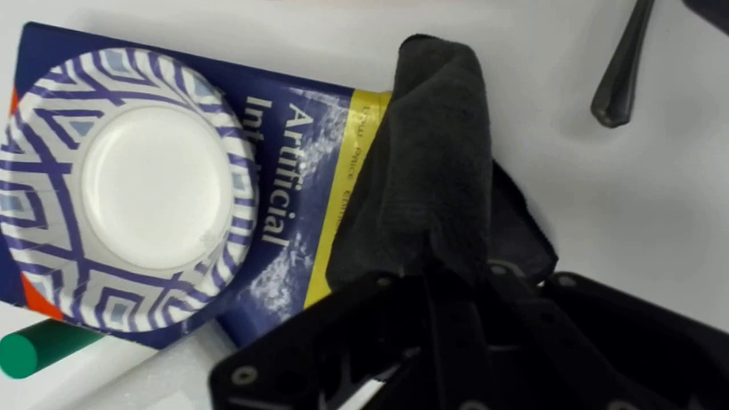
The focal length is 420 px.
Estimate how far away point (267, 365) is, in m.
0.088
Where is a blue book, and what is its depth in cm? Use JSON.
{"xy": [295, 170], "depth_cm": 24.0}
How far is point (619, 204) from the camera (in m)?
0.256
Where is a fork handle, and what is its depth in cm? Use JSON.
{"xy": [623, 69], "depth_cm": 24.7}
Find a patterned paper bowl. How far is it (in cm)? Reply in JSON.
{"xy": [154, 187], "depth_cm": 25.4}
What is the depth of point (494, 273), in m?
0.127
